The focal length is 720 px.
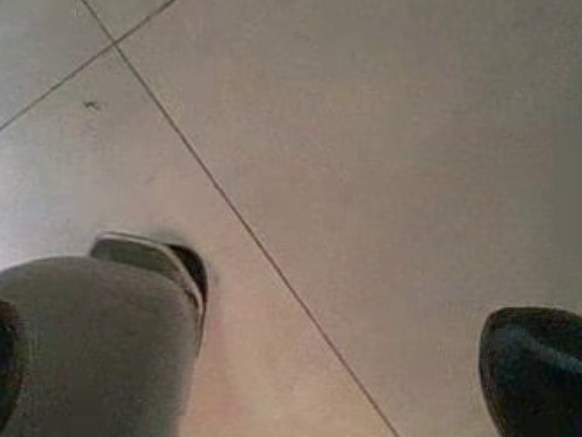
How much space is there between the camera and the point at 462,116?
0.632m

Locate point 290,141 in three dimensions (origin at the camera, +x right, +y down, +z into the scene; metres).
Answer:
(-0.002, -0.064, 0.612)

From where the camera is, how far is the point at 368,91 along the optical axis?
617 millimetres

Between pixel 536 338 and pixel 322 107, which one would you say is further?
pixel 322 107

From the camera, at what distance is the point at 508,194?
25.54 inches

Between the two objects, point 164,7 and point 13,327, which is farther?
point 164,7

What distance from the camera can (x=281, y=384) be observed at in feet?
2.022

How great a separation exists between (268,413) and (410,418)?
12.7cm

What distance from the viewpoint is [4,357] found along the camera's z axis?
8.9 centimetres

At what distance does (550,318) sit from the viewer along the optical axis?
9.3 centimetres

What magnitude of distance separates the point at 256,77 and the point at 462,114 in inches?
6.97

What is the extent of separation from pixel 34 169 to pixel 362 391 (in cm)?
34.0

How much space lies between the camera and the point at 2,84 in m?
0.587

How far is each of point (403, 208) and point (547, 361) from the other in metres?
0.548

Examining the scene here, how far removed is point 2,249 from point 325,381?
0.304 meters

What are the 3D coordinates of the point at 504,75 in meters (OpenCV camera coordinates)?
(0.178, -0.119, 0.638)

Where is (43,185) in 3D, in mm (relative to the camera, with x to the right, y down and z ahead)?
(-210, -28, 596)

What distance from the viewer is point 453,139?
631 millimetres

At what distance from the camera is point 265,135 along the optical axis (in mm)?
609

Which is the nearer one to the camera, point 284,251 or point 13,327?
point 13,327

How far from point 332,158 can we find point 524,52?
0.184 m
